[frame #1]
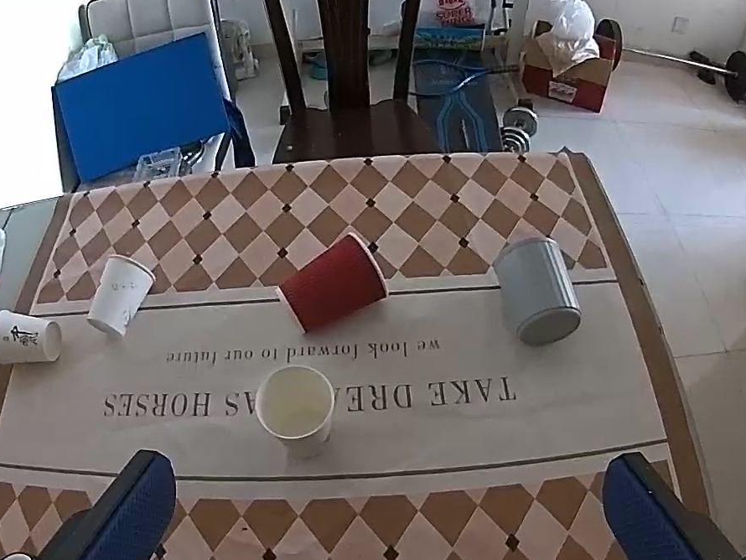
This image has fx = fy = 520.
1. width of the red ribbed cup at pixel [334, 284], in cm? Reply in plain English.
It's about 7.6 centimetres across.
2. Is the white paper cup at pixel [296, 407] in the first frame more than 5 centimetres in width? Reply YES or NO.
YES.
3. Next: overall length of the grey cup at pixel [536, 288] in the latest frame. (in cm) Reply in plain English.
I make the grey cup at pixel [536, 288] in the latest frame about 12.5 centimetres.
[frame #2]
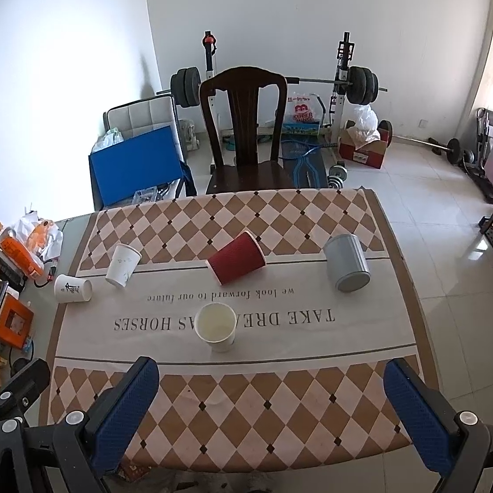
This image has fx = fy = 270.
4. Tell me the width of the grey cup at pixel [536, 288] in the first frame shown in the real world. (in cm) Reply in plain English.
My estimate is 8.4 centimetres.
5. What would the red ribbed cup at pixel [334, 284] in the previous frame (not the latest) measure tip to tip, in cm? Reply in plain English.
It measures roughly 10.8 centimetres.
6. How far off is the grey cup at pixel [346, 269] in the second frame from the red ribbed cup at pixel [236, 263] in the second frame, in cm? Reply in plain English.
About 22.0 centimetres apart.
